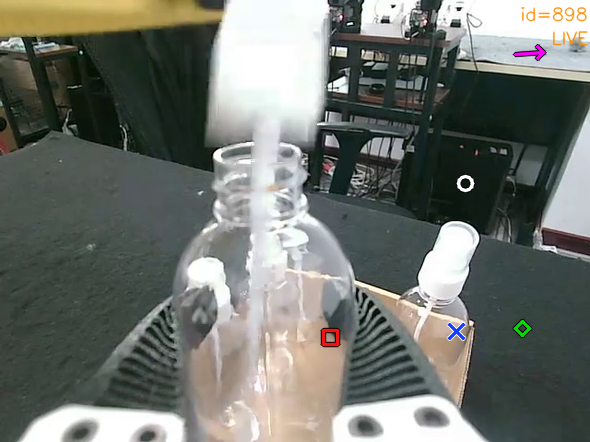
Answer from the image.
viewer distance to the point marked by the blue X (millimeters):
244
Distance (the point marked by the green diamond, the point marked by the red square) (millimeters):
291
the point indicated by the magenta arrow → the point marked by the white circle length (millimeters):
536
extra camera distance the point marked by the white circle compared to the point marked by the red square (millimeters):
1565
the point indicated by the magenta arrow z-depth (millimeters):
1502
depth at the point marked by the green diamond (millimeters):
334
